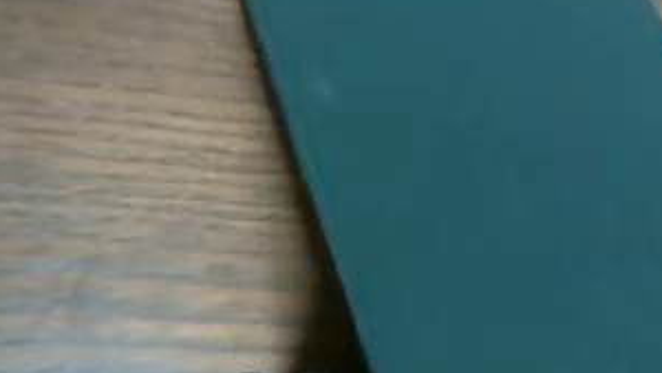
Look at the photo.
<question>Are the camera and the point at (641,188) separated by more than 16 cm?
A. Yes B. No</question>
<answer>A. Yes</answer>
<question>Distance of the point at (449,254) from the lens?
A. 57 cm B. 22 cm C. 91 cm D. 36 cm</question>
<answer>B. 22 cm</answer>
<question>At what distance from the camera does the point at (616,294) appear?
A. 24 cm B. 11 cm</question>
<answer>A. 24 cm</answer>
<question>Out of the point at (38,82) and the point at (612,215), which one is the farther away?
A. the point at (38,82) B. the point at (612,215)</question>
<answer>B. the point at (612,215)</answer>
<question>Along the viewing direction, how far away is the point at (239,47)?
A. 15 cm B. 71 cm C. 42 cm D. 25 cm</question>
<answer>D. 25 cm</answer>
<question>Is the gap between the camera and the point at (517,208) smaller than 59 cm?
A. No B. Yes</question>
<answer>B. Yes</answer>
